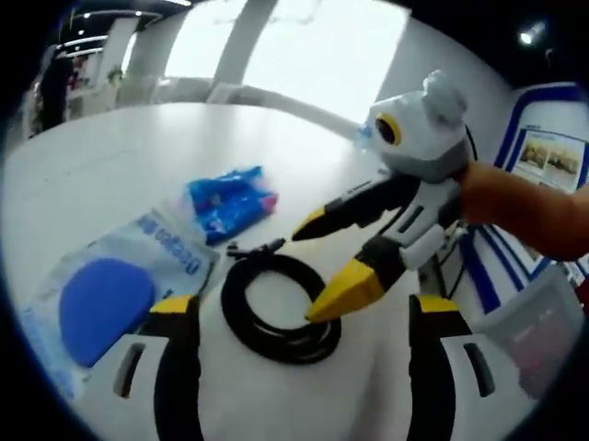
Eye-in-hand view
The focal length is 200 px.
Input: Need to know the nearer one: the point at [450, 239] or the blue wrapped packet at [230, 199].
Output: blue wrapped packet at [230, 199]
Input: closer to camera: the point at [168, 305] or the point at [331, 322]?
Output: point at [168, 305]
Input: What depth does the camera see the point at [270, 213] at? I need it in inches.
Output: 10.7
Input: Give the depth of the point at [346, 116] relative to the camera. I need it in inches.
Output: 78.0
